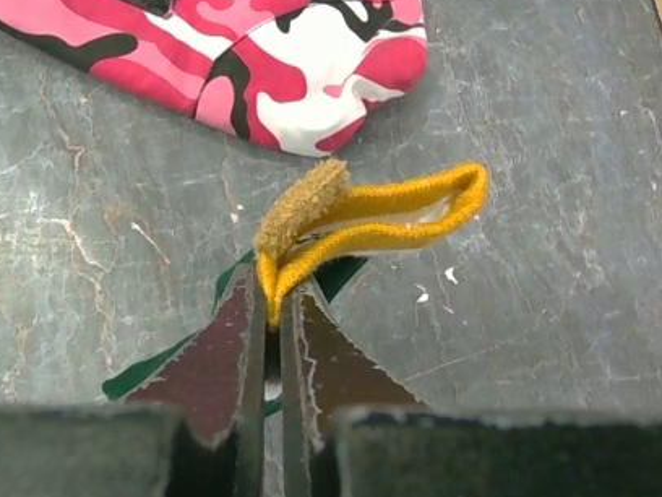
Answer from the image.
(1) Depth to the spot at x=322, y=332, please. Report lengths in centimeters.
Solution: 10.5 cm
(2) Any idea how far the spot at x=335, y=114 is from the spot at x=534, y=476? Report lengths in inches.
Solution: 15.7 in
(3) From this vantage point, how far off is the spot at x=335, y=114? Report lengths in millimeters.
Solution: 422 mm
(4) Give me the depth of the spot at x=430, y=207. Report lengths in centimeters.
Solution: 15.2 cm
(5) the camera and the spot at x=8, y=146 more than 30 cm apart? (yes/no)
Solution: Yes
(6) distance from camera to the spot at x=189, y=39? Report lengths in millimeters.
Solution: 427 mm
